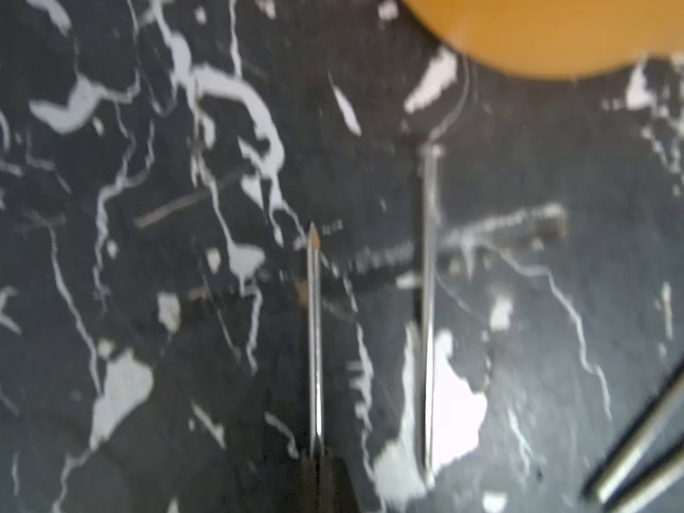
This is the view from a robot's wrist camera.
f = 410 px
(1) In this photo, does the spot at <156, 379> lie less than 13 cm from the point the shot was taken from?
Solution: Yes.
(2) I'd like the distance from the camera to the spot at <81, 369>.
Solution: The spot at <81, 369> sits about 8.9 cm away.
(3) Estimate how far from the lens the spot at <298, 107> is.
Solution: I'd say 8.8 cm.
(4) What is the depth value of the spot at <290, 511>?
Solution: The camera is 7.5 cm from the spot at <290, 511>.
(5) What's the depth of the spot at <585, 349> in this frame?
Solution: Approximately 9.8 cm.
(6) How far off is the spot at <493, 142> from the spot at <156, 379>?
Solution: Just about 9.0 cm.
